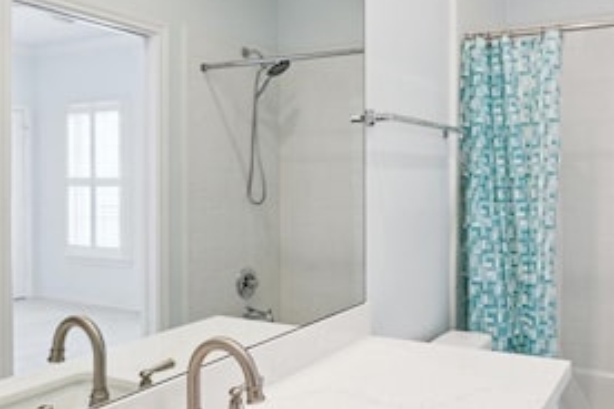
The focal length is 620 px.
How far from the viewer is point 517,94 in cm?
240

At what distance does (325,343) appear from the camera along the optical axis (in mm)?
1635

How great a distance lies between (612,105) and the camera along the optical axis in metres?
2.81

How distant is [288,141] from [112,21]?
0.56 metres

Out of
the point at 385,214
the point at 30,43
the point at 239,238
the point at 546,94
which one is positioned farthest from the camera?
the point at 546,94

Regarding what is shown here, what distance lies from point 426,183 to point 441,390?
1038 mm

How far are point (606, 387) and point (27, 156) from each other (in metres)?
2.73

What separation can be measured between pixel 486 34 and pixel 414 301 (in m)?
1.13

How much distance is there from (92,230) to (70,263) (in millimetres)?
65

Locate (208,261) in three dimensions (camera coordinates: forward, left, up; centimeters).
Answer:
(133, 20, -12)

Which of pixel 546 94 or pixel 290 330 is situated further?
pixel 546 94

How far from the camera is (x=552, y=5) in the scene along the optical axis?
2.91 m

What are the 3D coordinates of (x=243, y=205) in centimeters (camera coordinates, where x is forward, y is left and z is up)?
(142, 13, 0)

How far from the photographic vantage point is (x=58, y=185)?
1.00m

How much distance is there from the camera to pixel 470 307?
97.1 inches

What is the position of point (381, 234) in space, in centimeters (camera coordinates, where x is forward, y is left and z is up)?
(191, -24, -9)

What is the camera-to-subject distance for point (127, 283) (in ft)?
3.73

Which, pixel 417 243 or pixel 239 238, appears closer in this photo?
pixel 239 238

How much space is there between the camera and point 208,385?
1.27 metres

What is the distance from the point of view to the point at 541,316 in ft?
7.89

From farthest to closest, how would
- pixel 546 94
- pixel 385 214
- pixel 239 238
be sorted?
pixel 546 94, pixel 385 214, pixel 239 238

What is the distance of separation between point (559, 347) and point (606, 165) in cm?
93

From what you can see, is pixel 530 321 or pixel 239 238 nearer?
pixel 239 238
